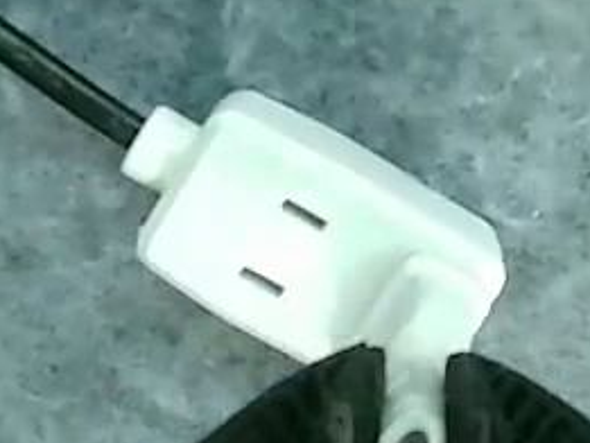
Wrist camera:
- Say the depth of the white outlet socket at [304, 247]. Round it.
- That's 13cm.
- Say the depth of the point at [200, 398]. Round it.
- That's 15cm.
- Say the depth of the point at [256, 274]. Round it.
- That's 13cm.
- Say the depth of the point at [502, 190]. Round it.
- That's 13cm.
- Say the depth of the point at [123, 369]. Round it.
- That's 15cm.
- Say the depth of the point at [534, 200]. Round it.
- That's 13cm.
